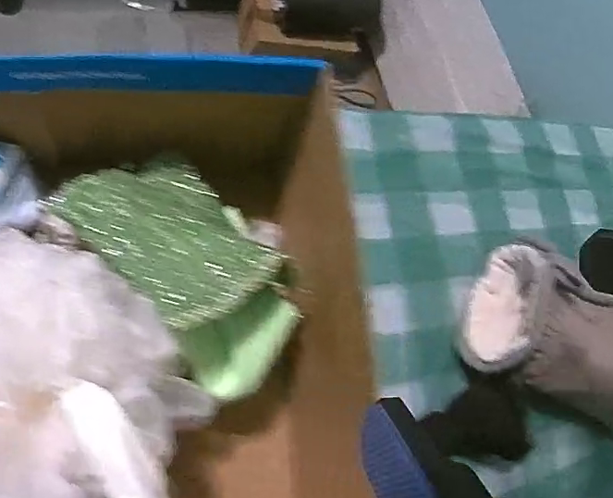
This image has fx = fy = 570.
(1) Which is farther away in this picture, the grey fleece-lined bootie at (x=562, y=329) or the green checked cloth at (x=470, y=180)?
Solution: The green checked cloth.
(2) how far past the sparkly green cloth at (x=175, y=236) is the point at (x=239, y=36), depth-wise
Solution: The point at (x=239, y=36) sits 98.6 centimetres further back.
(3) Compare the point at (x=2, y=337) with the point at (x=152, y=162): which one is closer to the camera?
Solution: The point at (x=2, y=337) is closest.
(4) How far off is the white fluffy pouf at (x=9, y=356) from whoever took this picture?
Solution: Looks like 16.4 centimetres.
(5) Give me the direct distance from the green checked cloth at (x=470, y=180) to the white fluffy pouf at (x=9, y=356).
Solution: Best guess: 32.9 centimetres.
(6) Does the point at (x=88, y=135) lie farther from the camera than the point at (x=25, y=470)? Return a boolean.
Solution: True
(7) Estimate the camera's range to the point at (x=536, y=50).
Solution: Roughly 81.1 centimetres.
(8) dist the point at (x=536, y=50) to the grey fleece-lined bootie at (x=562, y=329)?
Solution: Just about 63.7 centimetres.
